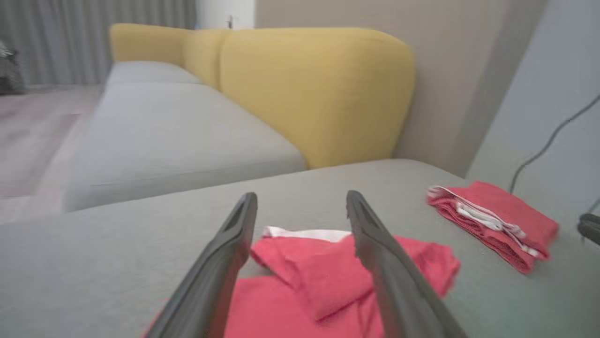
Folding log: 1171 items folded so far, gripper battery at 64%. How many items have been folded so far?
So far, 1171 items have been folded.
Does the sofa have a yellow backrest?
Yes, the sofa's backrest is yellow.
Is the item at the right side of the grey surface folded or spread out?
It is folded into a compact bundle.
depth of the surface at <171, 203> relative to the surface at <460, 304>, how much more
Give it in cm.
9.5cm
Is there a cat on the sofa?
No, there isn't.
